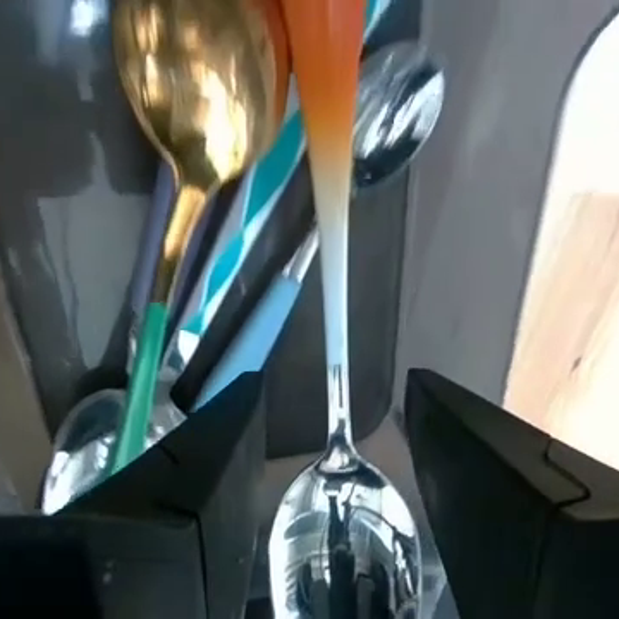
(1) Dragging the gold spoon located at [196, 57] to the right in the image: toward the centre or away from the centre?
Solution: toward the centre
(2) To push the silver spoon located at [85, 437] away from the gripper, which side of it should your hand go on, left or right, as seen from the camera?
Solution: right
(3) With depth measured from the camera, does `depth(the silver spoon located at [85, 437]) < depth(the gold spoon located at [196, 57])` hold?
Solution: no
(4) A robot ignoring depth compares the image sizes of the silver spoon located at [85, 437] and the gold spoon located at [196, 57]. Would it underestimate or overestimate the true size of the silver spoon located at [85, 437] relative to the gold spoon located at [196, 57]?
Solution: underestimate
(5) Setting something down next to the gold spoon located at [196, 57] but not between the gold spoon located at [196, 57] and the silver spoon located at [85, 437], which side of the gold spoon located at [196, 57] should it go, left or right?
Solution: right
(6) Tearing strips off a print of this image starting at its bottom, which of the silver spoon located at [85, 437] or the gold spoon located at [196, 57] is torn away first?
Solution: the silver spoon
